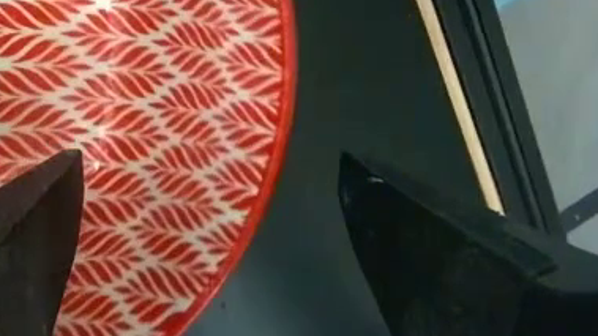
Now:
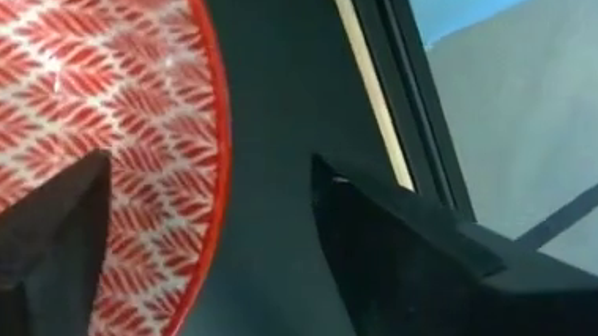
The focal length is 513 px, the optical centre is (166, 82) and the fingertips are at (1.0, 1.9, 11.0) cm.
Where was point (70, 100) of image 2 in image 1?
[120, 39]
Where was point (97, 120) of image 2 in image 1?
[147, 60]
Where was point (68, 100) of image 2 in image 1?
[119, 39]
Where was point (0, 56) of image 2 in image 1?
out of view
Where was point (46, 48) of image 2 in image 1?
out of view
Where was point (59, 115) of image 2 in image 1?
[108, 55]
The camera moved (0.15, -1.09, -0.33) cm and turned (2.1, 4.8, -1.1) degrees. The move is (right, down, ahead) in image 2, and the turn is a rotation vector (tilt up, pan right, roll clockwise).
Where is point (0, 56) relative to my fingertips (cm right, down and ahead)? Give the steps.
In image 1: out of view, so can't triangulate
Depth ≈ 11.7 cm
Right of the camera = (x - centre x) · depth / focal length = (0 - 166) · 11.7 / 513 = -3.8 cm
Down from the camera = (y - centre y) · depth / focal length = (56 - 82) · 11.7 / 513 = -0.6 cm
Offset = (right, down, depth) - fingertips = (-3.8, -0.6, 11.7) - (1.0, 1.9, 11.0) = (-4.8, -2.5, 0.7) cm
Between the fingers? no
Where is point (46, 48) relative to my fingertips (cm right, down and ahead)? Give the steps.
In image 1: out of view, so can't triangulate
Depth ≈ 11.6 cm
Right of the camera = (x - centre x) · depth / focal length = (46 - 166) · 11.6 / 513 = -2.7 cm
Down from the camera = (y - centre y) · depth / focal length = (48 - 82) · 11.6 / 513 = -0.8 cm
Offset = (right, down, depth) - fingertips = (-2.7, -0.8, 11.6) - (1.0, 1.9, 11.0) = (-3.7, -2.7, 0.6) cm
Between the fingers? no
